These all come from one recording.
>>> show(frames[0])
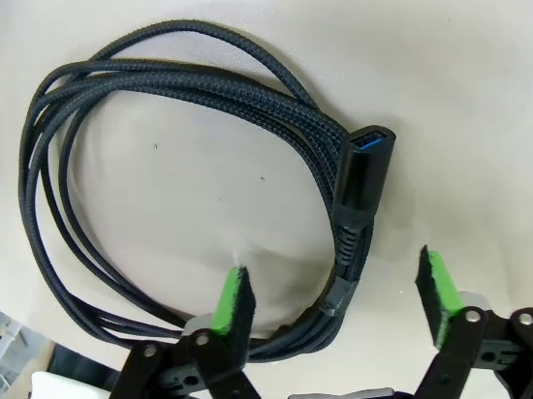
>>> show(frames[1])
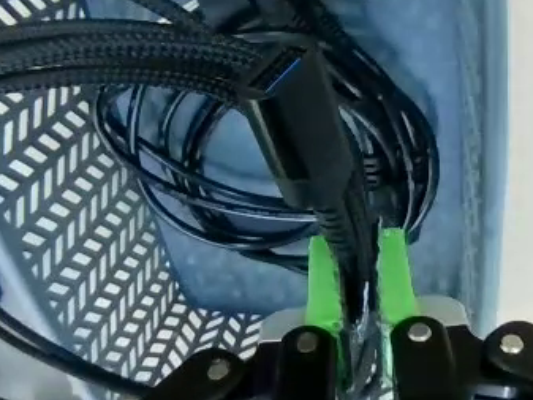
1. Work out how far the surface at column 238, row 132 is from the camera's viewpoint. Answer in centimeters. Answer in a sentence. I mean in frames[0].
The z-distance from the camera to the surface at column 238, row 132 is 13.2 centimetres.
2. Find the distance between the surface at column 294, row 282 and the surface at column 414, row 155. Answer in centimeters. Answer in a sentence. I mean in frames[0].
A straight line from the surface at column 294, row 282 to the surface at column 414, row 155 would be 8.4 centimetres long.
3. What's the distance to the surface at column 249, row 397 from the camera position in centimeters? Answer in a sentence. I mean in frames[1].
In camera coordinates, the surface at column 249, row 397 has a depth of 10.1 centimetres.
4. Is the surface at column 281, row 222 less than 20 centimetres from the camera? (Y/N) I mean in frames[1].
N.
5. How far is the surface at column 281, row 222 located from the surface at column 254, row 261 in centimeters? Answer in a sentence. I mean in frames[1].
The real-world distance between the surface at column 281, row 222 and the surface at column 254, row 261 is approximately 4.9 centimetres.
